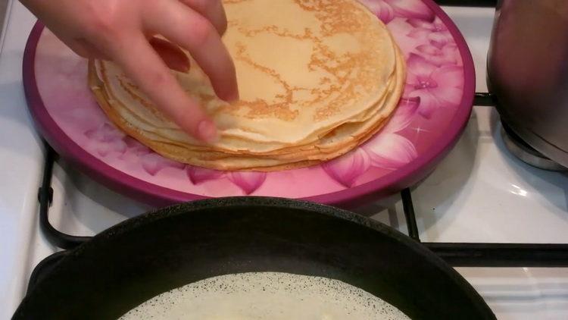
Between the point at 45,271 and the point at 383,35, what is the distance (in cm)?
46

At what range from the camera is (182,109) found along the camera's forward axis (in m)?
0.58

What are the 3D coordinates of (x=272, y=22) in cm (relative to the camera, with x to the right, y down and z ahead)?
(-1, -17, 78)

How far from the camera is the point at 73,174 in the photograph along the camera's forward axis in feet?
2.30

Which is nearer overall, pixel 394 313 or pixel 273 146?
pixel 394 313

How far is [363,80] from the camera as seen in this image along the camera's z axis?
71 cm

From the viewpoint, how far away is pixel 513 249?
1.91 ft

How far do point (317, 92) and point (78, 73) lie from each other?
0.27 m

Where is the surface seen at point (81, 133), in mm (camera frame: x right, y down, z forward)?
(-209, -28, 662)

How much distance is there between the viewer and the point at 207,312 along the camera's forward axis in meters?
0.53

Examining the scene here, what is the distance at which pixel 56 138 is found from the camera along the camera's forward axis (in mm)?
647

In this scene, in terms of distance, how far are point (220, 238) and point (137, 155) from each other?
6.4 inches

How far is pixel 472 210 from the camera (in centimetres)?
70

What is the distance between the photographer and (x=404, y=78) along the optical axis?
29.3 inches

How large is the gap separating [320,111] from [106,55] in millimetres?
223

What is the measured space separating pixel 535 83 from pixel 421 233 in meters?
0.19

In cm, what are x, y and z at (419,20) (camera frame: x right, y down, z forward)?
(17, -18, 82)

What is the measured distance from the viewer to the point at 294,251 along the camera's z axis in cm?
54

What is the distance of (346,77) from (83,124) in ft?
0.95

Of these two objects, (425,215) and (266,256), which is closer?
(266,256)

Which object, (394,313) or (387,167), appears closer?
(394,313)
